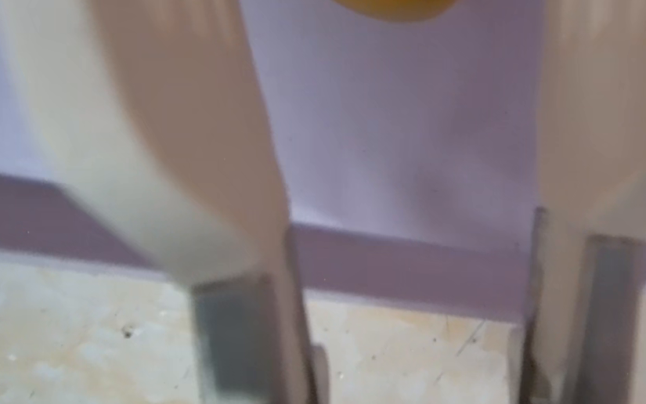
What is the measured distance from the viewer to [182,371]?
0.500ft

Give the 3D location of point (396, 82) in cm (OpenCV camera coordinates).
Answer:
(1.6, -2.3, 10.7)

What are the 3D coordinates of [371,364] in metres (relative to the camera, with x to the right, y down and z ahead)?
(0.015, 0.041, 0.153)

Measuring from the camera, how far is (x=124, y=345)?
147 mm

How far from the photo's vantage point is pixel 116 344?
5.79 inches

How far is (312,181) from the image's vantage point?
11.9 centimetres

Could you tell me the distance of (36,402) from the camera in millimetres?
156

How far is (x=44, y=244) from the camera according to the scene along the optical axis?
0.380 feet

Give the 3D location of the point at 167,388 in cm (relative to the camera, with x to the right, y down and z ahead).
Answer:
(-3.8, 4.3, 15.5)

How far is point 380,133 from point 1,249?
73 mm

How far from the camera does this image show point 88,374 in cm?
15.2

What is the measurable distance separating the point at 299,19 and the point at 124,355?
9.3cm

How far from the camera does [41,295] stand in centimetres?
13.9

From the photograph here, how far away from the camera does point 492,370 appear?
0.156 metres

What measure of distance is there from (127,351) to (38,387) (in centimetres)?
2.3

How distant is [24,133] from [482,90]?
0.298 ft
